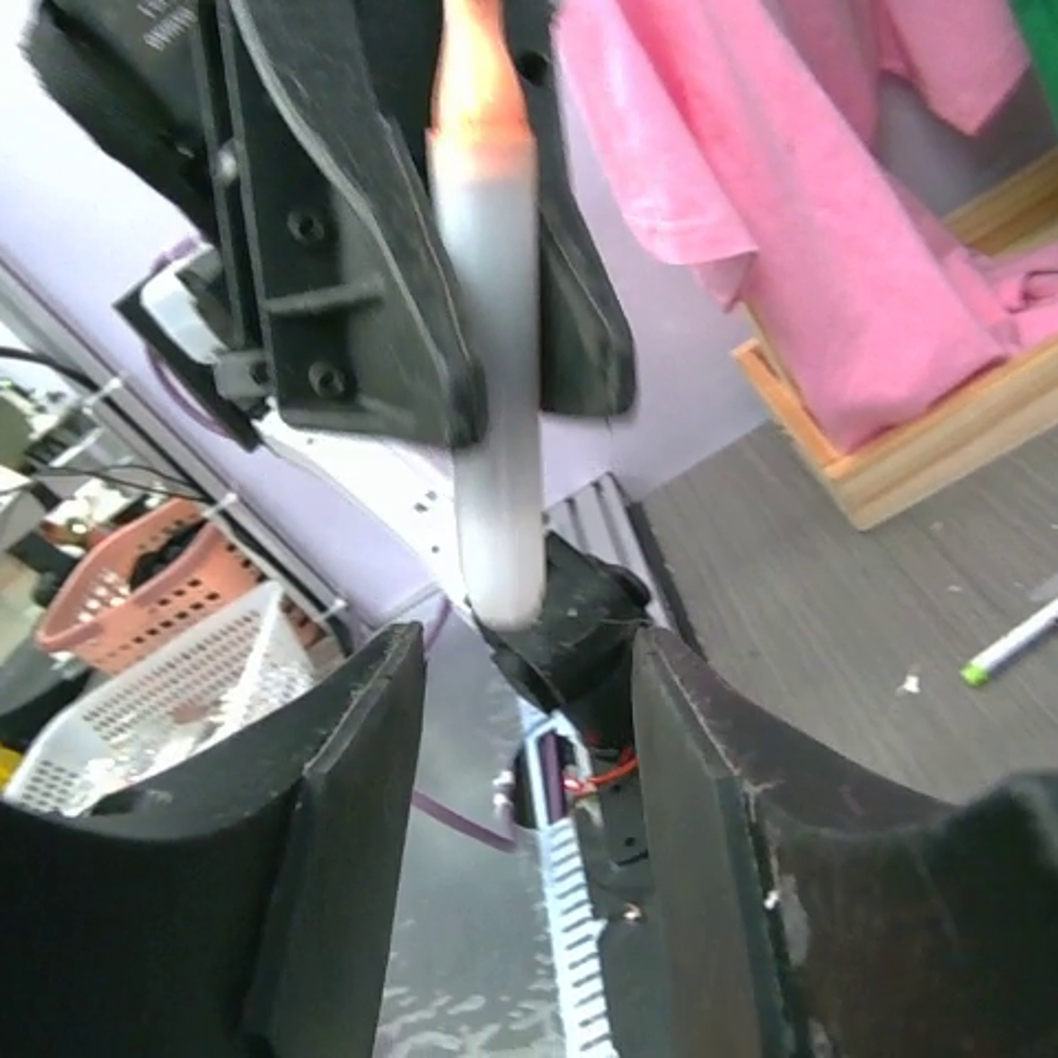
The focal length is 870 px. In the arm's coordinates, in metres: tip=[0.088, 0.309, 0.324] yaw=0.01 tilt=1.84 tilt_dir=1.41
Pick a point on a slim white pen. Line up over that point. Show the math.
Slim white pen: at (1003, 651)
Spot straight below the gripper: (526, 642)
Offset right in the picture ≈ 0.101 m
Offset up in the picture ≈ 0.231 m
Picture right, in the arm's axes = (cos(yaw), sin(yaw)) = (cos(0.01), sin(0.01)) = (1.000, 0.010)
Picture up, in the arm's axes = (-sin(yaw), cos(yaw)) = (-0.010, 1.000)
Move = offset right · picture right + offset up · picture up = 0.101 · (1.000, 0.010) + 0.231 · (-0.010, 1.000) = (0.099, 0.232) m
Target = tip + move = (0.088, 0.309) + (0.099, 0.232) = (0.187, 0.541) m
Length of the move = √(0.099² + 0.232²) = 0.252 m
Lined up before moving (within 0.02 m)? 0.252 ≥ 0.02, so no
